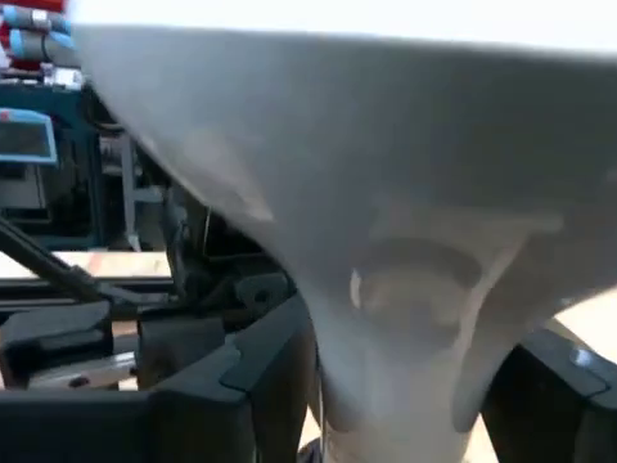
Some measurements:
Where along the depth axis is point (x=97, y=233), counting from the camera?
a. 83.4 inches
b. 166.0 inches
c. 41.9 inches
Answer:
a
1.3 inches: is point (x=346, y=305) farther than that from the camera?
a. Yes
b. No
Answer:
a
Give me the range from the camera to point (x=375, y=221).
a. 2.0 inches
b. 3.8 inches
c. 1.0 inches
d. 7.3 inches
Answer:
a
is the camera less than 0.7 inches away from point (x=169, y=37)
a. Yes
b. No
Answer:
b
